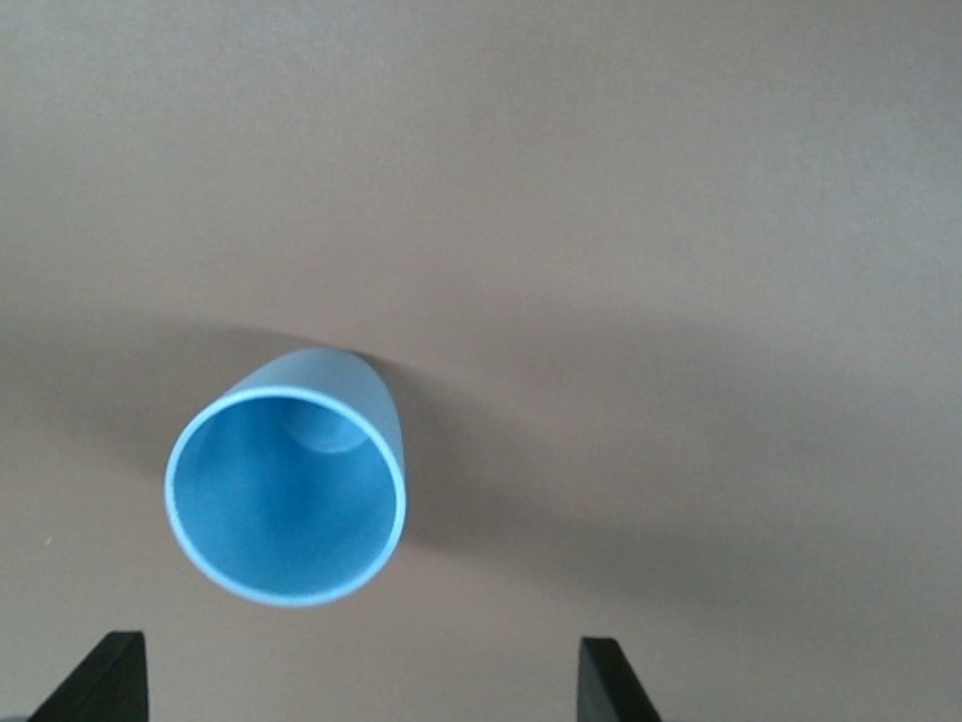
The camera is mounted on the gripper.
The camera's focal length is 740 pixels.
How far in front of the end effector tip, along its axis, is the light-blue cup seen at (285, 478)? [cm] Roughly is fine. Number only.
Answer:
16
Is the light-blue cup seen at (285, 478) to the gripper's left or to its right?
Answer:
left
